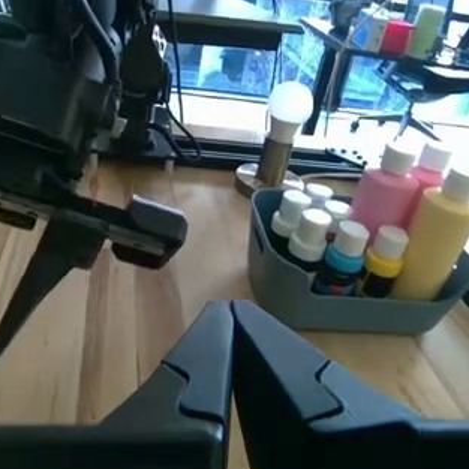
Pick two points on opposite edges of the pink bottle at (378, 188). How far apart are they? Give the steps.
Physical span ≈ 4.7 cm
Opposite edges: (360, 181), (410, 200)
Span in pixels = √((410 - 360)² + (200 - 181)²) = 53 px
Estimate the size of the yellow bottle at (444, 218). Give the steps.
Physical span ≈ 12.4 cm
Opposite edges: (411, 298), (465, 171)
Span in pixels = √((465 - 411)² + (298 - 171)²) = 138 px
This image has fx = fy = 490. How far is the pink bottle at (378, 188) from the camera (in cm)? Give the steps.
Depth = focal length × physical span / span in pixels = 490 × 4.7 / 53 = 43.5 cm
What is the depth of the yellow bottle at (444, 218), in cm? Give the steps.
Depth = focal length × physical span / span in pixels = 490 × 12.4 / 138 = 44.0 cm
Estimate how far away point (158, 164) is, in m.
0.715
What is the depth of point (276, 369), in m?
0.072
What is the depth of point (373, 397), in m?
0.064
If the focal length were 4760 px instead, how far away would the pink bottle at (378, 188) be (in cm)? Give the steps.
Depth = focal length × physical span / span in pixels = 4760 × 4.7 / 53 = 422.1 cm
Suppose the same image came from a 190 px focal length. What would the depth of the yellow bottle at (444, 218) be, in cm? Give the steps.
Depth = focal length × physical span / span in pixels = 190 × 12.4 / 138 = 17.1 cm
